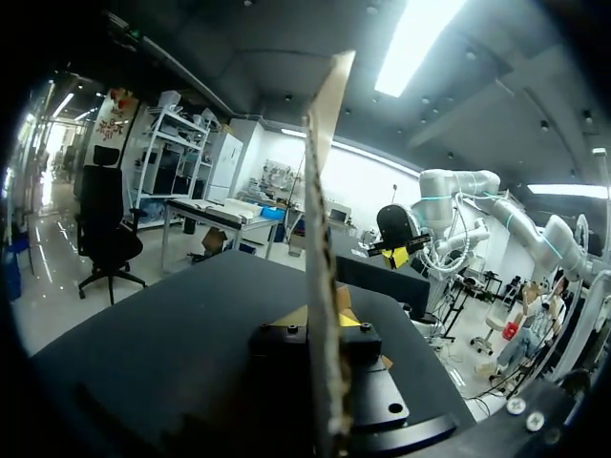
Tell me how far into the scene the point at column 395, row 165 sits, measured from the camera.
4.28 m
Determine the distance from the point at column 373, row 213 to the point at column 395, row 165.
1.29 m
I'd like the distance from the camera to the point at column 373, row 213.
4.69 m
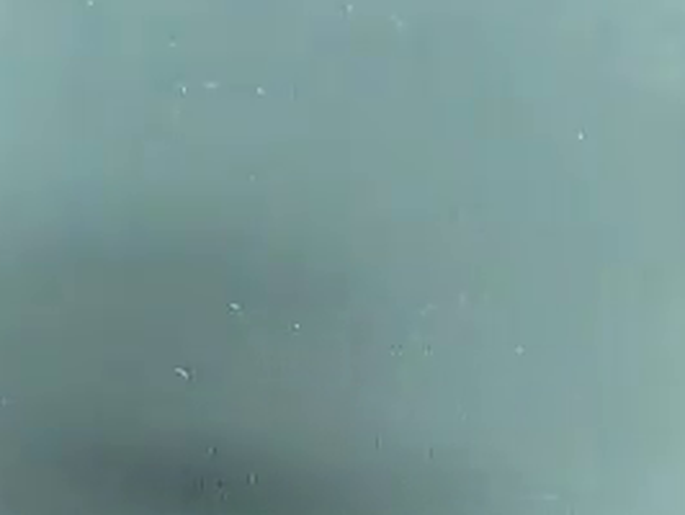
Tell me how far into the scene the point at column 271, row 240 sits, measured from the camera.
0.18 m
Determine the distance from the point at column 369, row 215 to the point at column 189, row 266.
0.06 m
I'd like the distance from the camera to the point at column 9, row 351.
0.17 m
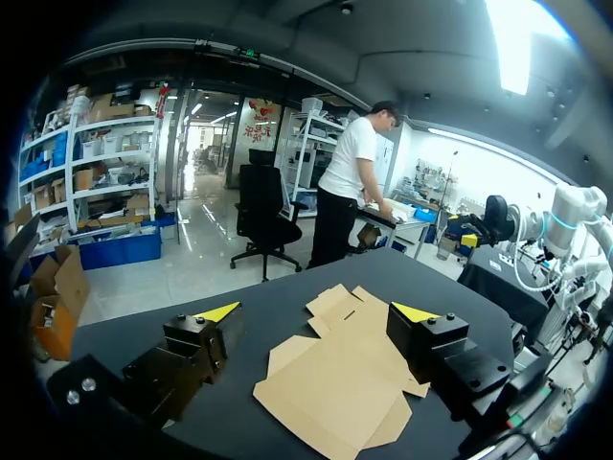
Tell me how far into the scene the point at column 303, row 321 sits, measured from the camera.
0.41 m
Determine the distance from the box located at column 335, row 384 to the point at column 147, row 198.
2.42 m
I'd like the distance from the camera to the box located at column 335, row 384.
0.27 m
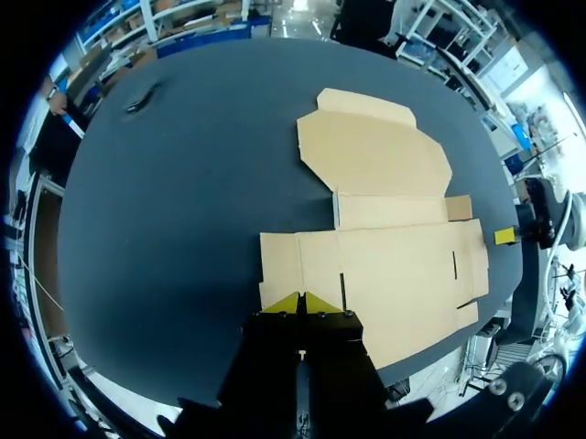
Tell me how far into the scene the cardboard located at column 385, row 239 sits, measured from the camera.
0.21 m
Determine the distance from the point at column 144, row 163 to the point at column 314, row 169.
0.23 m
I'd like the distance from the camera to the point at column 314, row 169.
0.21 m
